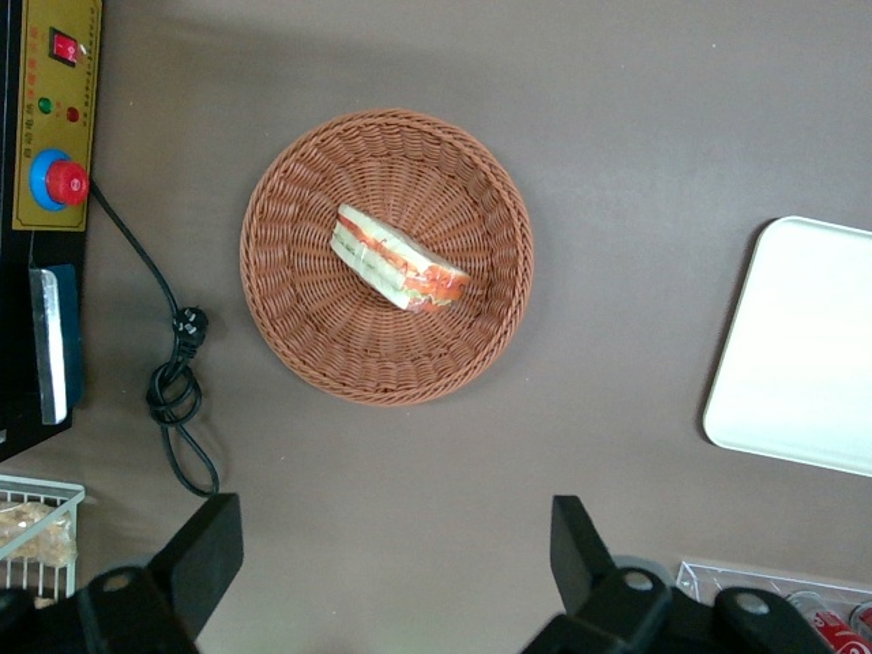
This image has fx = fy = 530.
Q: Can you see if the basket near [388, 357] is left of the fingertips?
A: yes
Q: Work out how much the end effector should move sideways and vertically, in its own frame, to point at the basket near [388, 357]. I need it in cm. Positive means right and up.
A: [-4.1, -4.3]
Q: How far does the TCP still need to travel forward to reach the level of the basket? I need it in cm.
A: 41.9
